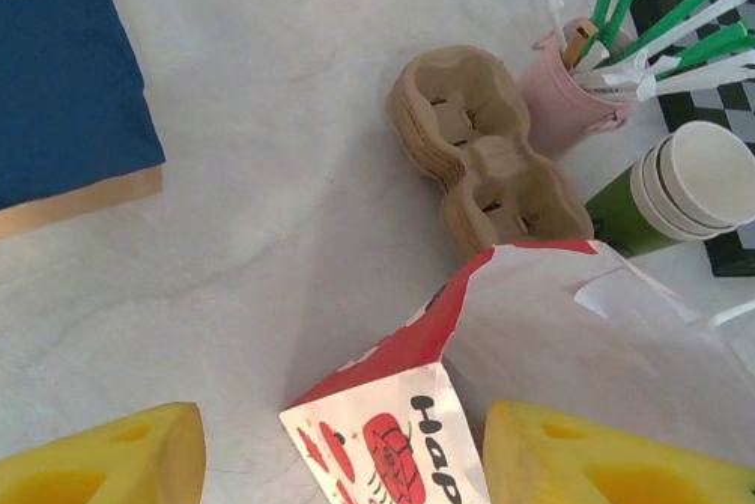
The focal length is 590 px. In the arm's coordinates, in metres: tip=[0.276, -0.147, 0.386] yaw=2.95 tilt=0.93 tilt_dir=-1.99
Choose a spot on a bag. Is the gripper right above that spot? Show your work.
Bag: pixel (393, 441)
Where the gripper would land: (194, 478)
Error right in the picture ≈ 0.069 m
Error up in the picture ≈ 0.010 m
Picture right, in the arm's axes = (cos(yaw), sin(yaw)) = (cos(2.95), sin(2.95)) = (-0.982, 0.190)
Picture up, in the arm's axes = (-sin(yaw), cos(yaw)) = (-0.190, -0.982)
Move = error right * picture right + error up * picture up = 0.069 * (-0.982, 0.190) + 0.010 * (-0.190, -0.982) = (-0.070, 0.003) m
New position = tip + move = (0.276, -0.147) + (-0.070, 0.003) = (0.206, -0.144) m
Length of the move = sqrt((-0.070)^2 + 0.003^2) = 0.070 m
Lined up (within 0.02 m)? 0.070 >= 0.02, so no
